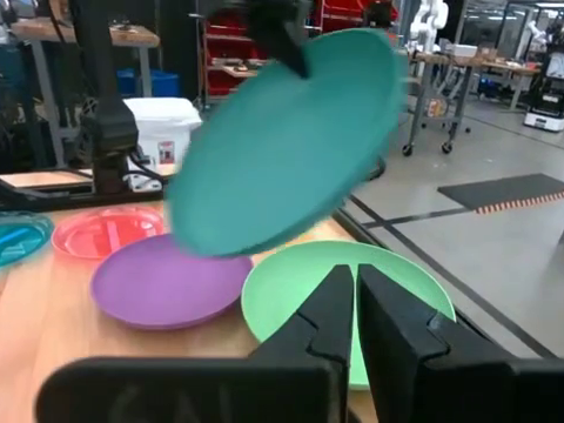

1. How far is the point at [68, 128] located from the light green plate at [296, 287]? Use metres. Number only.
2.21
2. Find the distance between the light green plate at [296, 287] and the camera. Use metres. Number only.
0.48
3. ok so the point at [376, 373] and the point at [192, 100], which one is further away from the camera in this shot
point at [192, 100]
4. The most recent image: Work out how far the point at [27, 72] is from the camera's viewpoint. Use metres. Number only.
2.00
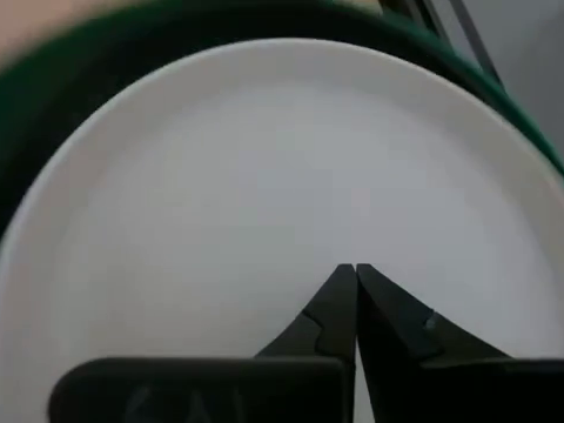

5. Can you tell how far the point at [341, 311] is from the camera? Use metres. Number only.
0.07
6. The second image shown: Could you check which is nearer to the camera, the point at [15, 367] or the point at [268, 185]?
point at [15, 367]
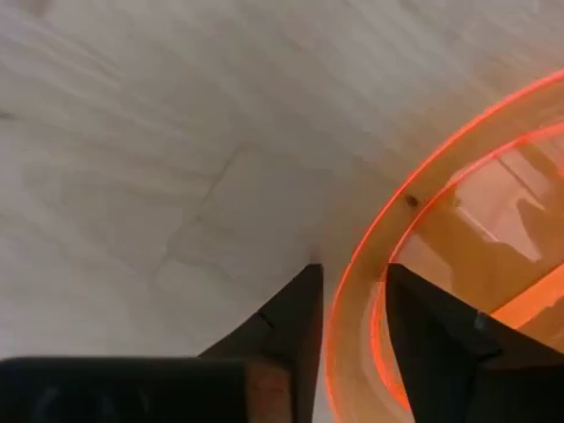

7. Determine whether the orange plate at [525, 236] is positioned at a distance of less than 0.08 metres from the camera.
no
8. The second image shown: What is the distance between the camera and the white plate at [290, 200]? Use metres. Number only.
0.15
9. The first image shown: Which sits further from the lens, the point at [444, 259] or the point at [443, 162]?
point at [443, 162]
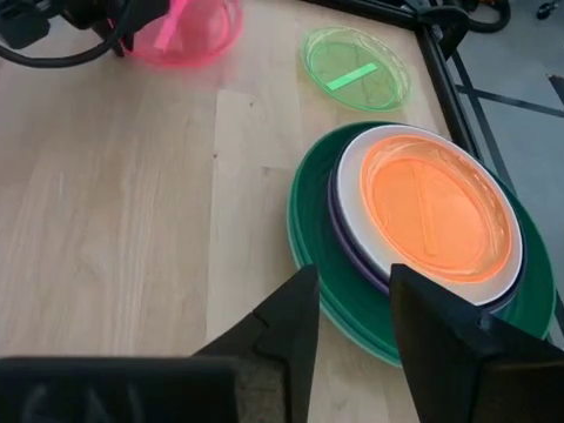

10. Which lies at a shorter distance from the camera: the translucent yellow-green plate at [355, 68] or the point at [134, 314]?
point at [134, 314]
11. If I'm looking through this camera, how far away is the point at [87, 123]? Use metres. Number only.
0.36
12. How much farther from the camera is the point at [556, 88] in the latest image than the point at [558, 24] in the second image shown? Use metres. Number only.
0.83
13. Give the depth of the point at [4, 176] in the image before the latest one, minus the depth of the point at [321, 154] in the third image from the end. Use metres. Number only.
-0.06
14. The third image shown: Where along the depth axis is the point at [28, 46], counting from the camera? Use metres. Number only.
0.09
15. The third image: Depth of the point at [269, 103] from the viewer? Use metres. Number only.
0.10
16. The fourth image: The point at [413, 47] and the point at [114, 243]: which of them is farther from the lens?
point at [413, 47]
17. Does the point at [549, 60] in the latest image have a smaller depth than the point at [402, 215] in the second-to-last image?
no
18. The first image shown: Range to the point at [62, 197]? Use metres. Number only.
0.62
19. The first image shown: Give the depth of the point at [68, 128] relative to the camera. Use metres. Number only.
2.24
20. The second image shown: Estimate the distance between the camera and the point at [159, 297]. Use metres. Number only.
0.13
